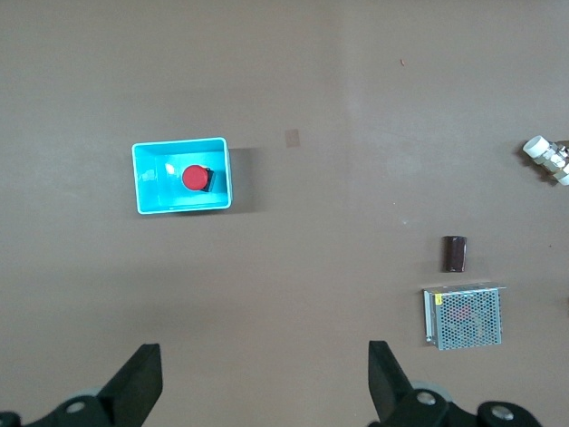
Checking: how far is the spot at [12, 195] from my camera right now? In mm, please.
606 mm
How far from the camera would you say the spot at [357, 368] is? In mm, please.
624 mm
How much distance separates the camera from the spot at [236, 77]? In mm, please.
601 mm
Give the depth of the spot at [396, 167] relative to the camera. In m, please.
0.609 m
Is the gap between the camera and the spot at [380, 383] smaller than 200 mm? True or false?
true
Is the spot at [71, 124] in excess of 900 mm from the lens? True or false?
false
